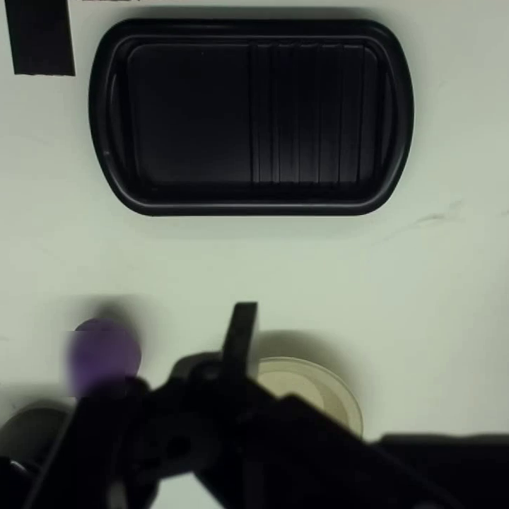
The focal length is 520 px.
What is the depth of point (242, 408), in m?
0.10
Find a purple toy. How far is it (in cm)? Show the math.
Location: (104, 350)
Edge pixels: (69, 364), (135, 338)
Size in the image = √((135 − 69)² + (364 − 338)²) = 71 px
Physical size ≈ 6.3 cm
Distance from the camera = focal length × physical size / size in the image = 520 × 6.3 / 71 = 46.1 cm
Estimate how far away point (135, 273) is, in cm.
48.6
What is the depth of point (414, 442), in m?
0.10
